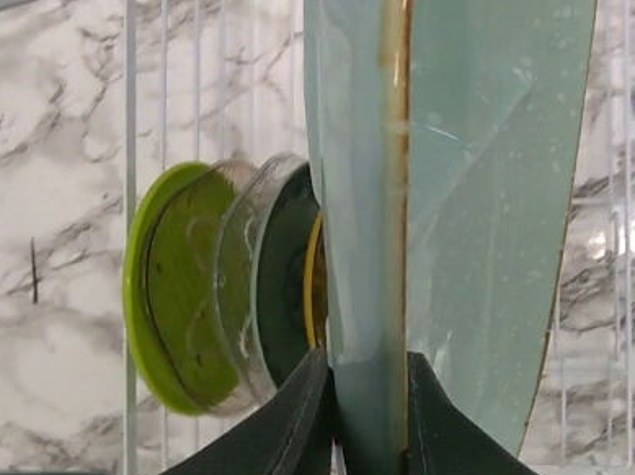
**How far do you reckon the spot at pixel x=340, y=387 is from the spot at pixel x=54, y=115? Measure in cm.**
46.4

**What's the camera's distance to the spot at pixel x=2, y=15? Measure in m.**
0.534

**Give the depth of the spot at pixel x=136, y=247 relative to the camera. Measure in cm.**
32.9

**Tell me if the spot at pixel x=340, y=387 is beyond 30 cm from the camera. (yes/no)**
No.

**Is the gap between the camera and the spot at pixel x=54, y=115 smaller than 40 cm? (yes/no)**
No.

